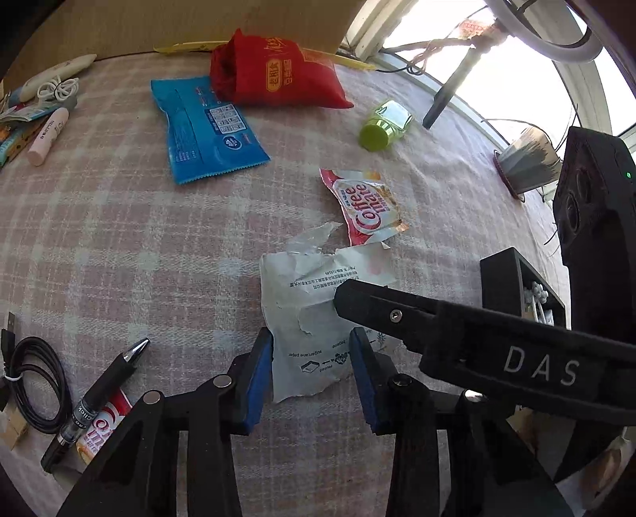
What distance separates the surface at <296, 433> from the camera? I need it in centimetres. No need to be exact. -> 12 cm.
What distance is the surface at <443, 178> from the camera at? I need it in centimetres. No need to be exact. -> 24 cm.
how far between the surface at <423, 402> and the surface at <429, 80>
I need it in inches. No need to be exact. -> 21 in.
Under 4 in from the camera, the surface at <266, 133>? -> No.
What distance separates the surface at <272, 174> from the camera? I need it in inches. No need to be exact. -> 6 in.
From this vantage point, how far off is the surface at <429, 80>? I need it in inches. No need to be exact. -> 13 in.
